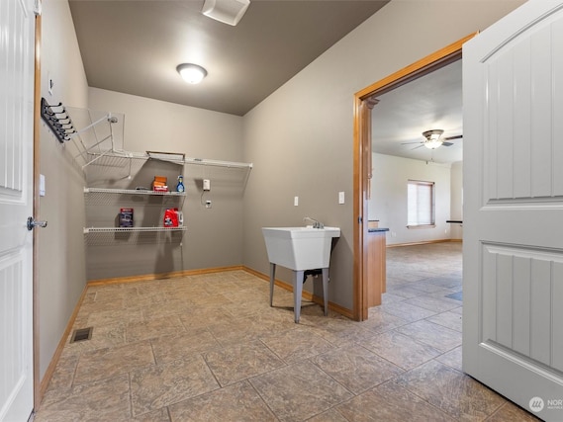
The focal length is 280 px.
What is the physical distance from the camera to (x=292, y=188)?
3.39m

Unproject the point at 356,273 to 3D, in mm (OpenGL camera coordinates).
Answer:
(669, -553, -2432)

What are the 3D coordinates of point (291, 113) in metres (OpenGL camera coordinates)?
(0.13, 1.22, -3.41)

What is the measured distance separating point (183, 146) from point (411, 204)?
656 cm

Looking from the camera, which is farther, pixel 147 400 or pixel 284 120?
pixel 284 120

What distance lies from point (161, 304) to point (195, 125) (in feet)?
8.94

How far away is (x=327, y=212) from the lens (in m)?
2.82

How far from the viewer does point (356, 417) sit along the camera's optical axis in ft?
4.15

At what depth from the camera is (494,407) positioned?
1312mm

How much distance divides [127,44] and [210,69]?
84 centimetres

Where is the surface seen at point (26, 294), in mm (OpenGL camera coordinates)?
(-1118, -364, -1225)

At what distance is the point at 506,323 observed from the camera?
1377mm

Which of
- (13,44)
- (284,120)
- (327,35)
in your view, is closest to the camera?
(13,44)

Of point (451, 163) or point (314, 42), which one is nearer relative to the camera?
point (314, 42)

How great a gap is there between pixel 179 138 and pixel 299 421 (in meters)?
3.92

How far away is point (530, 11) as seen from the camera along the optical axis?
128 centimetres

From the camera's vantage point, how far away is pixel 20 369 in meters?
1.16

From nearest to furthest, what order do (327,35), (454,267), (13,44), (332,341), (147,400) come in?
(13,44), (147,400), (332,341), (327,35), (454,267)

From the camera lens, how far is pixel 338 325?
2.32 meters

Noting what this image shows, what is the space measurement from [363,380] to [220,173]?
3.58 m

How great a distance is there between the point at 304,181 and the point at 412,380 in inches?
84.3

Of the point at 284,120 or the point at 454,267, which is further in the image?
the point at 454,267

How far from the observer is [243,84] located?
11.7 feet
